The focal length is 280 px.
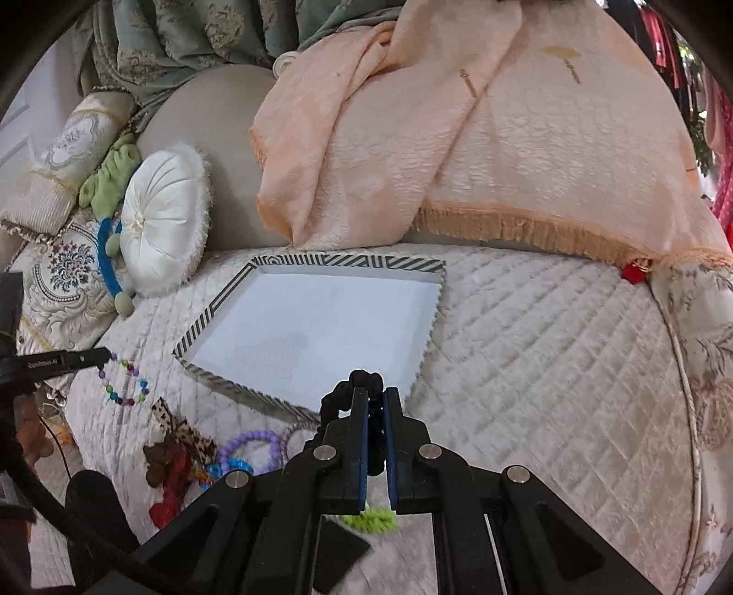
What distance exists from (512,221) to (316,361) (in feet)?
1.09

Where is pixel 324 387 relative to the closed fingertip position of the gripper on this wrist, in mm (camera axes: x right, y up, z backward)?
(-47, -30, -158)

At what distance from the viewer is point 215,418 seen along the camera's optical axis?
28.6 centimetres

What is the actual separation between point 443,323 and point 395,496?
10.71 inches

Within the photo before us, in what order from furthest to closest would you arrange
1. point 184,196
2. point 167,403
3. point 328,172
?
point 184,196, point 328,172, point 167,403

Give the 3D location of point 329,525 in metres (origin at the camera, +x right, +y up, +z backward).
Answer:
(-0.028, -0.145, -0.165)

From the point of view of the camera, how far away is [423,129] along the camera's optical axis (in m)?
0.31

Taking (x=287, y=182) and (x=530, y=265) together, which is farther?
(x=287, y=182)

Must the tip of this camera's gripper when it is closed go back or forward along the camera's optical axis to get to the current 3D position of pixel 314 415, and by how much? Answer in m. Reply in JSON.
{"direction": "forward", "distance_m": 0.103}

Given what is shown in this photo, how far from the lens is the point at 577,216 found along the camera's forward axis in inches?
12.19

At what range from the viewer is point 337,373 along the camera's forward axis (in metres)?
0.30

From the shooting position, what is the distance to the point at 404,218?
0.40 metres

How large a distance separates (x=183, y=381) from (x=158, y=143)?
70.7 centimetres

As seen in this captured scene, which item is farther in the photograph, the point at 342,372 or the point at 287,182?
the point at 287,182

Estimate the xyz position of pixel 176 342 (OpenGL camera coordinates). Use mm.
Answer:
(-339, -31, -416)

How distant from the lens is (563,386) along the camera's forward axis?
226 millimetres

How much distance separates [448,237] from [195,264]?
0.52 metres

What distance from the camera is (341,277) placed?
41.8cm

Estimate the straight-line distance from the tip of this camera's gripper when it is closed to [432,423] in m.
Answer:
0.13

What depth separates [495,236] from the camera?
0.38 m

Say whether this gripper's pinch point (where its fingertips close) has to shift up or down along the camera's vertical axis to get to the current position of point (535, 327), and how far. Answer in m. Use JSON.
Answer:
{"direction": "up", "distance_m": 0.033}

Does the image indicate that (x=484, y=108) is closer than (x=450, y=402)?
No

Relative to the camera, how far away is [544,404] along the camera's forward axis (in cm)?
22.1

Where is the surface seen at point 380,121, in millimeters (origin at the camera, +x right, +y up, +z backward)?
(18, 304, -346)

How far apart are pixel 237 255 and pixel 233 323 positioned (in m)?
0.29

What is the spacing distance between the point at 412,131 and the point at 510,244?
0.22m

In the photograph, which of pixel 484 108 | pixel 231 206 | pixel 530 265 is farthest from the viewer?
pixel 231 206
